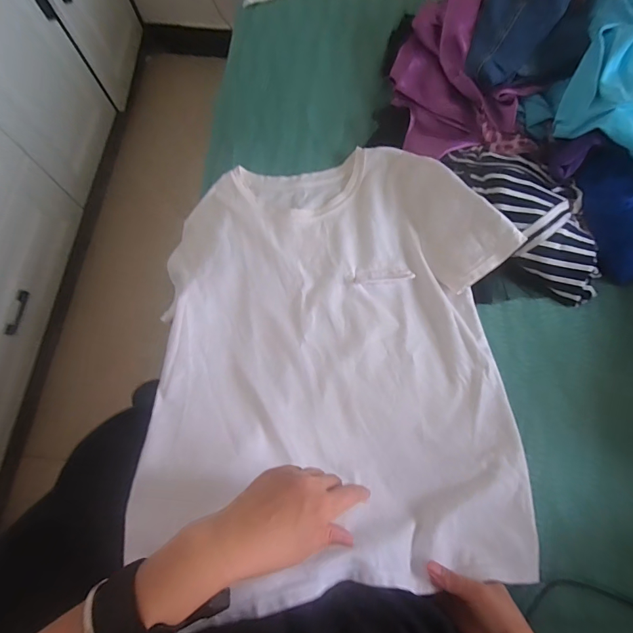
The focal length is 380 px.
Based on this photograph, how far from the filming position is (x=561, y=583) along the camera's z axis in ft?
1.271

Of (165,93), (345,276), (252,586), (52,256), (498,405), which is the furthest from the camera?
(165,93)

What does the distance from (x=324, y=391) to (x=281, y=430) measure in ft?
0.238

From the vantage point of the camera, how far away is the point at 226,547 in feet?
0.876

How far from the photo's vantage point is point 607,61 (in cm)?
49.3

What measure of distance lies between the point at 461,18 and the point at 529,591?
0.776 metres

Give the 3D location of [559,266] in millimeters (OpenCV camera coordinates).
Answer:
(320, -63, 479)

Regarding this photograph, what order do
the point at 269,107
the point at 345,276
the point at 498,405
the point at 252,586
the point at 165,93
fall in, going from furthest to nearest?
the point at 165,93
the point at 269,107
the point at 345,276
the point at 498,405
the point at 252,586

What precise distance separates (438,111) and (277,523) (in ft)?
1.994

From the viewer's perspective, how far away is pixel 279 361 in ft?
1.666

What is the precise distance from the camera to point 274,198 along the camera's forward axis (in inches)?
24.03

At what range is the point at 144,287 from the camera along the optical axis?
1.236 meters

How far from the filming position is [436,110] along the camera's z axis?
59.9 cm

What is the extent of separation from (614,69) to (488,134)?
0.528 ft

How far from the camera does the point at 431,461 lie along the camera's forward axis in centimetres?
43.9

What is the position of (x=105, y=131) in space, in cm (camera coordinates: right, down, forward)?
(-64.2, -55.6, 129.0)

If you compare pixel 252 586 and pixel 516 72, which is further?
pixel 516 72

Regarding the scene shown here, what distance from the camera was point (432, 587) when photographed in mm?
367

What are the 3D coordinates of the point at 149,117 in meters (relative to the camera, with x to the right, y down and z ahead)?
(-0.539, -0.642, 1.370)

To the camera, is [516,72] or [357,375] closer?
[357,375]

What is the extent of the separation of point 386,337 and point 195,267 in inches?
11.92

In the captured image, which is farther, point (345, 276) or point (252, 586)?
point (345, 276)

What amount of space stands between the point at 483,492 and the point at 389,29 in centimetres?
77.8
